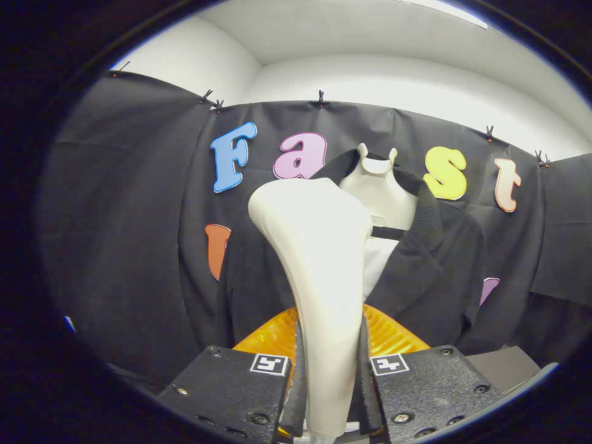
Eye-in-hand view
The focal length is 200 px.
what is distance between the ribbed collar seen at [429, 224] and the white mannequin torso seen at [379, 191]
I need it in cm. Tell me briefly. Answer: Around 8.0 centimetres, point to point.
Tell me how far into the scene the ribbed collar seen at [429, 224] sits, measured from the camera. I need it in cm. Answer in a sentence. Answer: I'd say 19.4 centimetres.
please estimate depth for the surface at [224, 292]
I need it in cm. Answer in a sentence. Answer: I'd estimate 29.2 centimetres.
